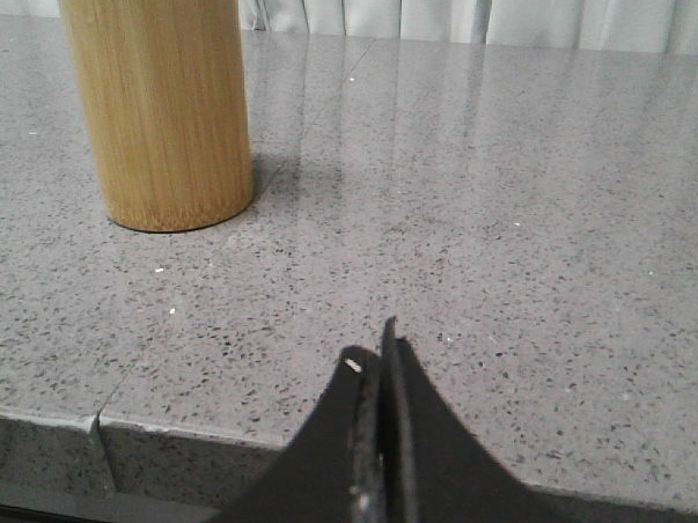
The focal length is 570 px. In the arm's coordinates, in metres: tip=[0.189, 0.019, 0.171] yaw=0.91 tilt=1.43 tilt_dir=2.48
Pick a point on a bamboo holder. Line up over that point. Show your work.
Bamboo holder: at (156, 96)
Going straight down, the gripper lands: below the image
Error right in the image ~ -0.099 m
Error up in the image ~ 0.171 m
Image right, in the arm's axes = (cos(yaw), sin(yaw)) = (cos(0.91), sin(0.91)) = (0.614, 0.790)
Image up, in the arm's axes = (-sin(yaw), cos(yaw)) = (-0.790, 0.614)
Move = error right * image right + error up * image up = -0.099 * (0.614, 0.790) + 0.171 * (-0.790, 0.614) = (-0.196, 0.027) m
Target = tip + move = (0.189, 0.019) + (-0.196, 0.027) = (-0.007, 0.046) m
Length of the move = sqrt((-0.196)**2 + 0.027**2) = 0.198 m
Lined up to begin with (within 0.02 m)? 0.198 >= 0.02, so no
